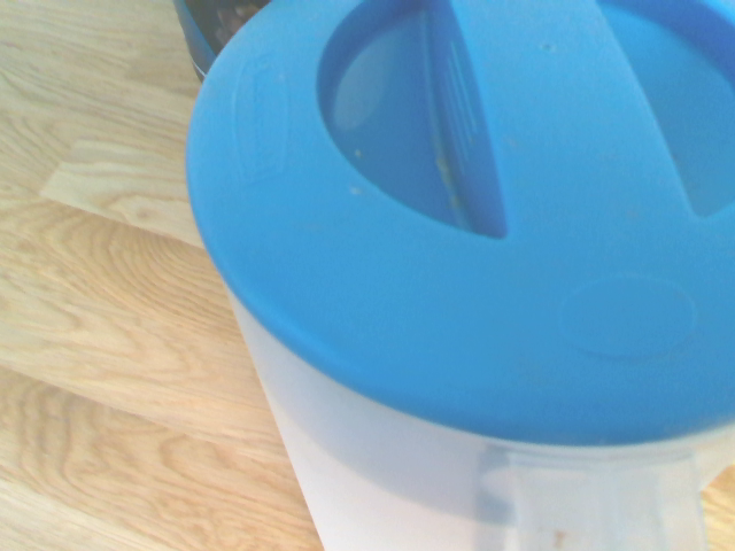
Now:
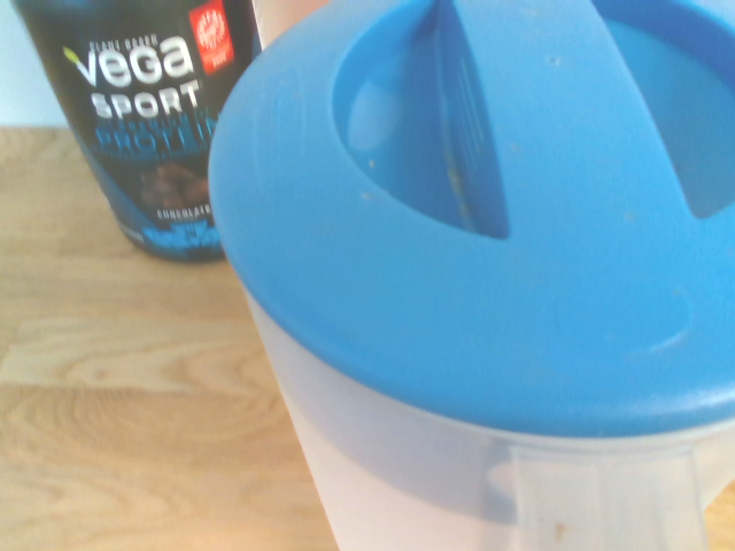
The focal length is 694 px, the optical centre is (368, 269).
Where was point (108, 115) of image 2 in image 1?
out of view
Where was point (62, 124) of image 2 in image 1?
out of view
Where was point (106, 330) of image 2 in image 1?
[158, 172]
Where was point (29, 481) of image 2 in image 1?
[52, 307]
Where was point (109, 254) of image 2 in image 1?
[178, 91]
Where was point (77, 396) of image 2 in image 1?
[116, 233]
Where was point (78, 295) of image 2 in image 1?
[138, 128]
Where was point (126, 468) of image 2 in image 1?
[148, 319]
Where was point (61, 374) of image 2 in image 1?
[105, 207]
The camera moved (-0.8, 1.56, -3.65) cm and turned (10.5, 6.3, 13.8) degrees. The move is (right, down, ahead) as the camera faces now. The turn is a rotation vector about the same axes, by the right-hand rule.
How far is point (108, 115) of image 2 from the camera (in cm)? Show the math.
Same point in image 1: out of view, so can't triangulate
Estimated depth ≈ 37.9 cm
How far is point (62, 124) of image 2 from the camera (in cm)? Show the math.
Same point in image 1: out of view, so can't triangulate
Estimated depth ≈ 57.2 cm
